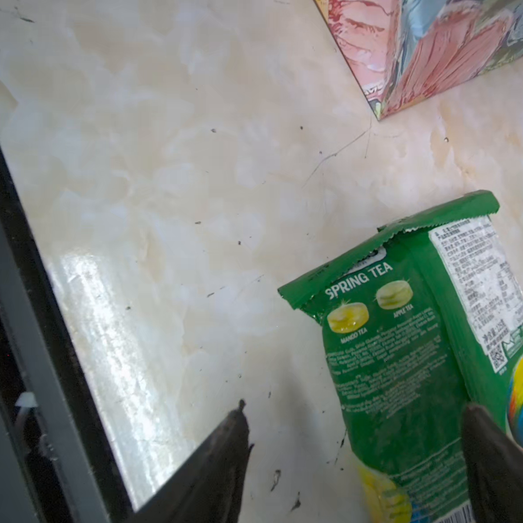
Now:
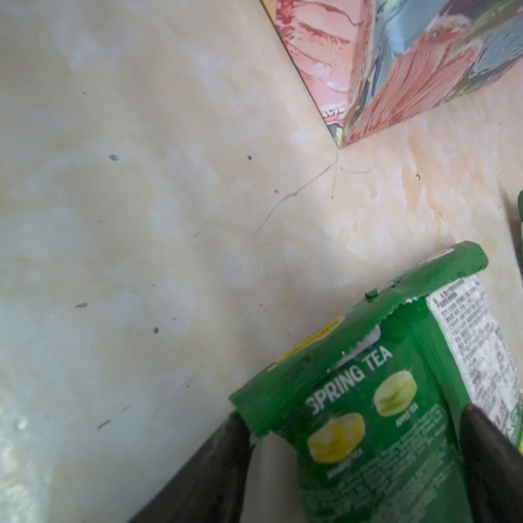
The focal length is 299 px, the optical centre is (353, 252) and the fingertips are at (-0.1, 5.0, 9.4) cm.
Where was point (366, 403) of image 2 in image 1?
[369, 297]
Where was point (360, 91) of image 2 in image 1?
[392, 71]
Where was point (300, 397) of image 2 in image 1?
[321, 288]
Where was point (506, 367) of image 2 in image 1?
[510, 295]
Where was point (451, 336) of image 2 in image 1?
[448, 261]
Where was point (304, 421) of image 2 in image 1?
[324, 303]
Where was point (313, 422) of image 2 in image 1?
[329, 304]
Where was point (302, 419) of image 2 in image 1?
[322, 301]
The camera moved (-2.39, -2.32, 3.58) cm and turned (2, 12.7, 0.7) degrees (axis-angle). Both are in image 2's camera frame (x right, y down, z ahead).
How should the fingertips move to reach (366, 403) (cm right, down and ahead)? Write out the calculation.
Match in image 1: (369, 297)
Lens distortion: small
With the camera's turn undone = (369, 297) rotated by (-2, -12.7, -0.7) degrees = (303, 309)
Shift in y = 309 - 403 = -94 px
Pixels from centre = 309 - 252 = 57 px
Depth = (focal length × move down - pixels from centre × move ahead) / shift = (299 × (-2.32) - 57 × 3.58) / (-94) = (-693.68 - 204.06) / (-94) = -897.74 / (-94) = 9.6 cm
Right of the camera ≈ 0.4 cm
Down from the camera ≈ 4.5 cm
From the fingertips = (right, down, depth) - fingertips = (0.4, 4.5, 9.6) - (-0.1, 5.0, 9.4) = (0.5, -0.5, 0.2) cm
Would the fingertips close on that exact spot? yes
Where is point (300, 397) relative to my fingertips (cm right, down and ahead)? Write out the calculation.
Match in image 1: (321, 288)
Lens distortion: small
With the camera's turn undone = (321, 288) rotated by (-2, -12.7, -0.7) degrees = (251, 302)
Shift in y = 302 - 397 = -95 px
Pixels from centre = 302 - 252 = 50 px
Depth = (focal length × move down - pixels from centre × move ahead) / shift = (299 × (-2.32) - 50 × 3.58) / (-95) = (-693.68 - 179) / (-95) = -872.68 / (-95) = 9.2 cm
Right of the camera ≈ -1.6 cm
Down from the camera ≈ 4.2 cm
From the fingertips = (right, down, depth) - fingertips = (-1.6, 4.2, 9.2) - (-0.1, 5.0, 9.4) = (-1.5, -0.8, -0.2) cm
Would the fingertips close on that exact spot? yes
